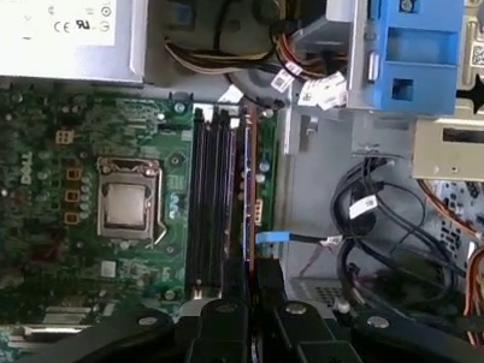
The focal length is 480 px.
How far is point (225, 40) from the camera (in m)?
0.396
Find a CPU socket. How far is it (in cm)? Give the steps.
Location: (130, 180)
Opposite edges: (129, 159), (129, 238)
Size in pixels = 238 - 159 = 79 px
Real size ≈ 6.5 cm
Distance = focal length × real size / size in pixels = 480 × 6.5 / 79 = 39.5 cm
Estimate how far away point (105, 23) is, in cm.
24.3
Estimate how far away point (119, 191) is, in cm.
38.8
